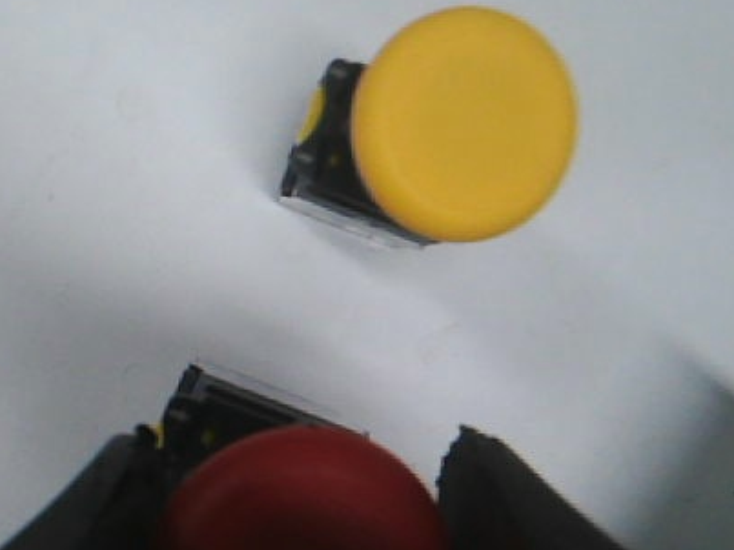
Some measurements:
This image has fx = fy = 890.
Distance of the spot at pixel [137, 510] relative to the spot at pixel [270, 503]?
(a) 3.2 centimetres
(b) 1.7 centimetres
(b) 1.7 centimetres
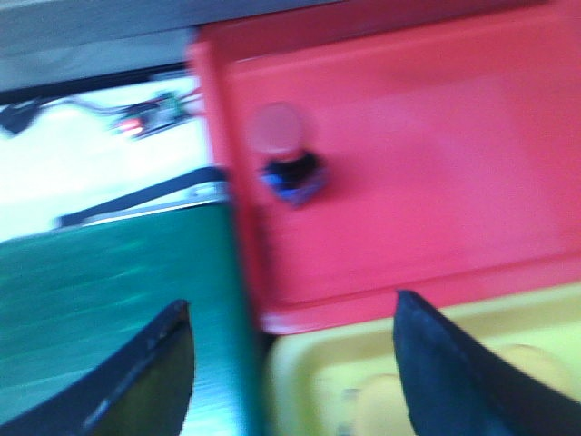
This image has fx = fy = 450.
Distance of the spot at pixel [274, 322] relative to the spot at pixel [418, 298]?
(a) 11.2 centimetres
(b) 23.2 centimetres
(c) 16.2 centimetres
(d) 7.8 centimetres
(c) 16.2 centimetres
